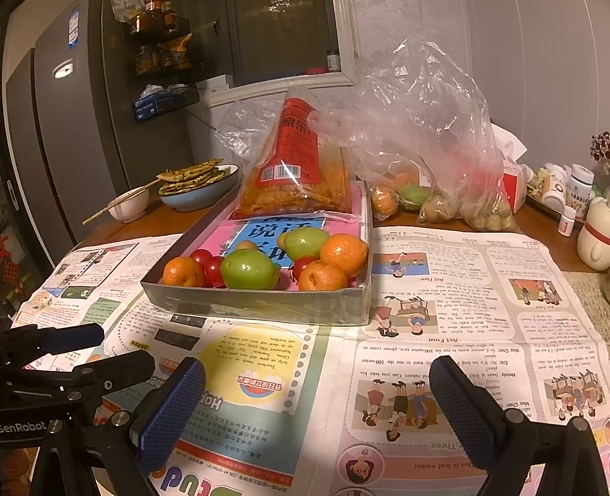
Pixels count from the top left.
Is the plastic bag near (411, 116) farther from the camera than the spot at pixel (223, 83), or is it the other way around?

The spot at pixel (223, 83)

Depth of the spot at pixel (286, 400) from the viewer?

16.5 cm

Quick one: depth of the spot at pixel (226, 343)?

21.6 cm

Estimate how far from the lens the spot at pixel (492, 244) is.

29.1 cm

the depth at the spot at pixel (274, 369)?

18.8 cm

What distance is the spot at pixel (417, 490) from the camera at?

9.6 cm

